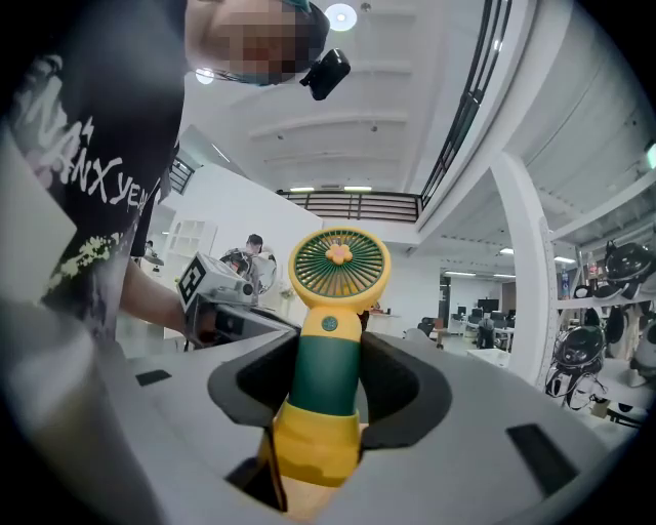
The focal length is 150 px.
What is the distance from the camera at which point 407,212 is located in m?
3.327

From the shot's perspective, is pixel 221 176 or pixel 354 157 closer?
pixel 221 176

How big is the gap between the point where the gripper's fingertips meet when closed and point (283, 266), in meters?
1.920

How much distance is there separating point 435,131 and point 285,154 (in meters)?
5.329

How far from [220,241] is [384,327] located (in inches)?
163.57

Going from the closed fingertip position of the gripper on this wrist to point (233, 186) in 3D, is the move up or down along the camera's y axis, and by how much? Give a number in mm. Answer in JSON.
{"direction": "up", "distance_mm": 1449}

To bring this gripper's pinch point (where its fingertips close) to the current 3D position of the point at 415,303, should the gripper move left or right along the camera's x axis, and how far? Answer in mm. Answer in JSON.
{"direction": "right", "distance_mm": 2334}

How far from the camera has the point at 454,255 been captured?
12.680ft

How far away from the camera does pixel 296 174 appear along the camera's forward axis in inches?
260.03

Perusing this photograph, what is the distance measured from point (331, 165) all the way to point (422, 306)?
596.1 centimetres

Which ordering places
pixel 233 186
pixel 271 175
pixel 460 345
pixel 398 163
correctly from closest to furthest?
pixel 233 186 < pixel 460 345 < pixel 398 163 < pixel 271 175

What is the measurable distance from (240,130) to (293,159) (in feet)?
7.773

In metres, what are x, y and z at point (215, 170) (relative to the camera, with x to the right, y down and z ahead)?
(-2.604, -2.050, 2.856)

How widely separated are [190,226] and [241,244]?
52.96 inches

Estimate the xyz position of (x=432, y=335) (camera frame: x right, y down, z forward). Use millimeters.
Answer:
(2565, 1897, 3236)

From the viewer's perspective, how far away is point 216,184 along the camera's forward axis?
2699 millimetres

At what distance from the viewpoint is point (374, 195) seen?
3.591 m

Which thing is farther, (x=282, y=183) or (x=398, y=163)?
(x=282, y=183)

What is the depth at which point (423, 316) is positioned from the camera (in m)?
3.649

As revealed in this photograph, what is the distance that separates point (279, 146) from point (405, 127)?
446.9 centimetres

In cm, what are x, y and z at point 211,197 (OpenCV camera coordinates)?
(-239.2, -127.1, 263.6)

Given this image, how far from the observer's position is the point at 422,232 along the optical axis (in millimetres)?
2821

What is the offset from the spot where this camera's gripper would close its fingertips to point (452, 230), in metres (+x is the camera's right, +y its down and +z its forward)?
(2.370, -0.611, 2.392)

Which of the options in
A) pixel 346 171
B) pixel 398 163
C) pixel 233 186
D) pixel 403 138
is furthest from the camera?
pixel 346 171

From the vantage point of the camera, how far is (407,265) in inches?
160.49

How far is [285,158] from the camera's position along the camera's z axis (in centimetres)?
570.4
